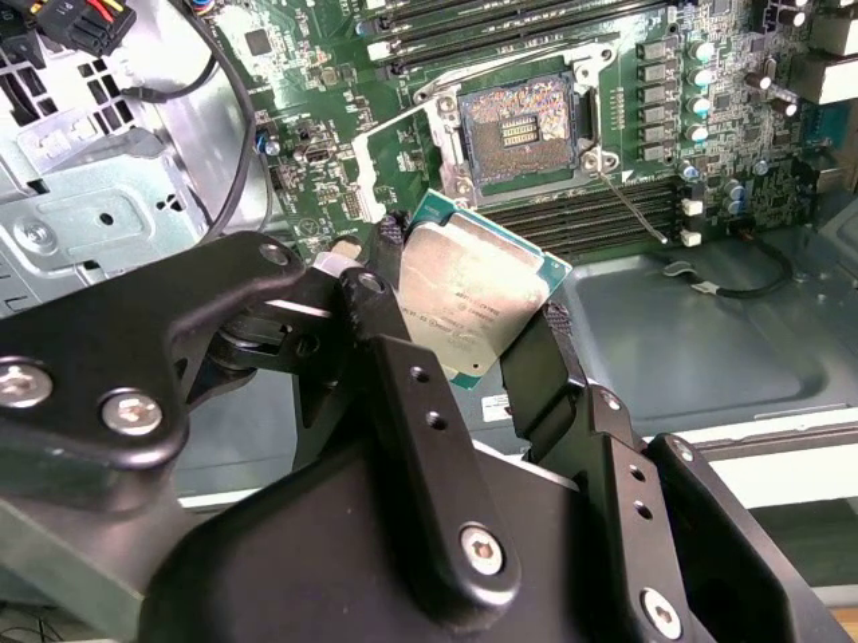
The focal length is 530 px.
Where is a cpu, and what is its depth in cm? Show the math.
Pixel: (472, 298)
Edges: (404, 227), (521, 332)
Size in pixels = sqrt((521 - 404)**2 + (332 - 227)**2) = 157 px
Physical size ~ 4.5 cm
Depth = focal length * physical size / size in pixels = 530 * 4.5 / 157 = 15.2 cm
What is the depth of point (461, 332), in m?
0.154
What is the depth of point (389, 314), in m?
0.107
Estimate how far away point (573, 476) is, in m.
0.102
